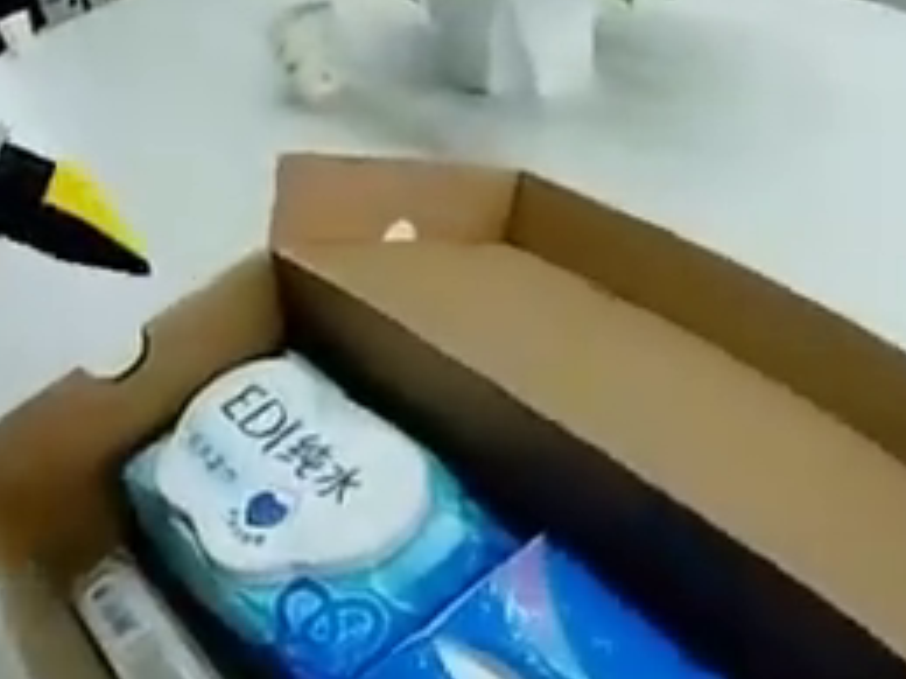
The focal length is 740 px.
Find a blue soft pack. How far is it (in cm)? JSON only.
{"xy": [292, 509], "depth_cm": 23.0}
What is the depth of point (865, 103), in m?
0.49
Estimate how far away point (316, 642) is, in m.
0.21
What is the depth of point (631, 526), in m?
0.19
